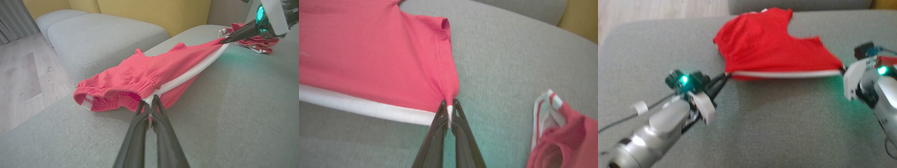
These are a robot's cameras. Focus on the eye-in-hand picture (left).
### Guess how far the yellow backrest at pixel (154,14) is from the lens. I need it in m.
The yellow backrest at pixel (154,14) sits 0.741 m from the camera.

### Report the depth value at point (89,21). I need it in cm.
In this image, the depth of point (89,21) is roughly 87.4 cm.

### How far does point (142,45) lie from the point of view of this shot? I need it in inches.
The z-distance from the camera to point (142,45) is 22.8 in.

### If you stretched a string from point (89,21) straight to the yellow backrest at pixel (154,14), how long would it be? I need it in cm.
Point (89,21) and the yellow backrest at pixel (154,14) sit about 52.2 cm from each other.

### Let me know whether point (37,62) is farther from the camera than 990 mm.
yes

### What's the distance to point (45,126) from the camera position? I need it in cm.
Looking through the camera, point (45,126) is about 21.7 cm away.

